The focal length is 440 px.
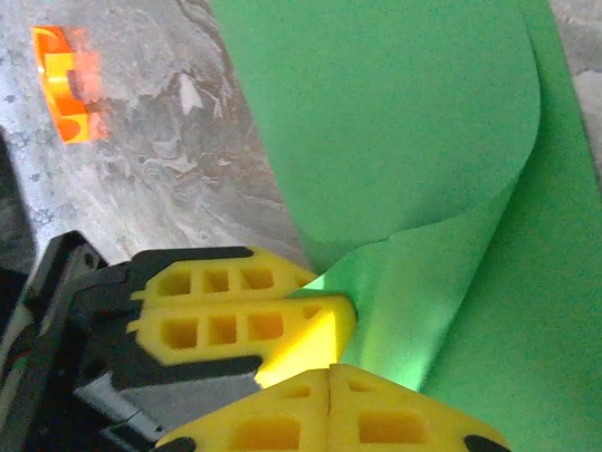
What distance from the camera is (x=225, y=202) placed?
0.657 feet

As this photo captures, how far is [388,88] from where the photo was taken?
108 millimetres

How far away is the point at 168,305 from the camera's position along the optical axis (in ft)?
0.427

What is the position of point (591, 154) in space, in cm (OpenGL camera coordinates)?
(5.2, 1.3, -7.5)

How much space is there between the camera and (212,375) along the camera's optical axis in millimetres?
112

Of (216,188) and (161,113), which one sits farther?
(161,113)

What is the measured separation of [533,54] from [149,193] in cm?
25.0

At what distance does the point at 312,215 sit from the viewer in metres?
0.150

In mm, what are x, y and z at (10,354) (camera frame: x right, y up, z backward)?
(-85, -38, -131)

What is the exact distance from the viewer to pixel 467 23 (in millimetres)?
87

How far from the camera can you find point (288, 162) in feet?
0.498

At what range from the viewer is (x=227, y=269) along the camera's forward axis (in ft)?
0.468

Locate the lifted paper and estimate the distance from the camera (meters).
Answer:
[412,123], 0.105 meters

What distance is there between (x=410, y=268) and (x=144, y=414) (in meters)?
0.080

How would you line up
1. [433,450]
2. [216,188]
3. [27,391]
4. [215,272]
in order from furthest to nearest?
[216,188], [215,272], [27,391], [433,450]

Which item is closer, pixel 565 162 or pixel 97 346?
pixel 565 162

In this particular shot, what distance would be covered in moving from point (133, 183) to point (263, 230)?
166mm

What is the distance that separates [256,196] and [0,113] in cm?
63.2
